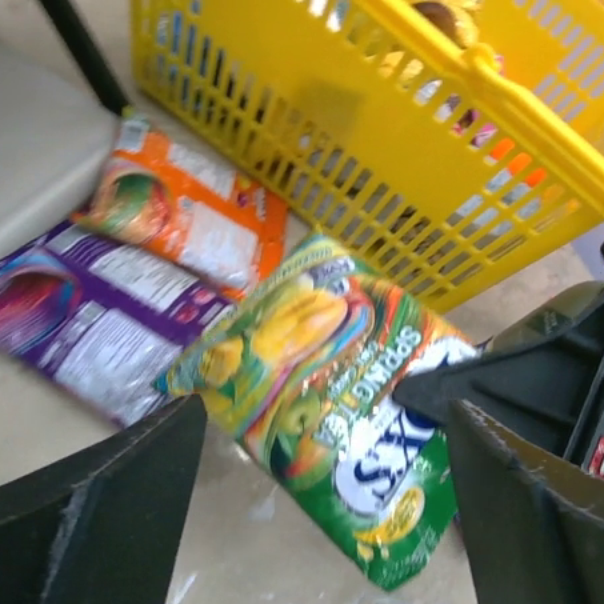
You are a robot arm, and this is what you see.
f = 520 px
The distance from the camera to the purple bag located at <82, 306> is 34.2 centimeters.
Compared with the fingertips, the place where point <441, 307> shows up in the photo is higher.
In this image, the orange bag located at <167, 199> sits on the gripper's left.
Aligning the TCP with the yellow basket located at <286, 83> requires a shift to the left.
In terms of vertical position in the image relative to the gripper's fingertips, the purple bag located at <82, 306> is further up.
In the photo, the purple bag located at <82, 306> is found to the left of the gripper.
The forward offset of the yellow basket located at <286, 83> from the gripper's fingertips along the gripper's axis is 32.8 centimeters.
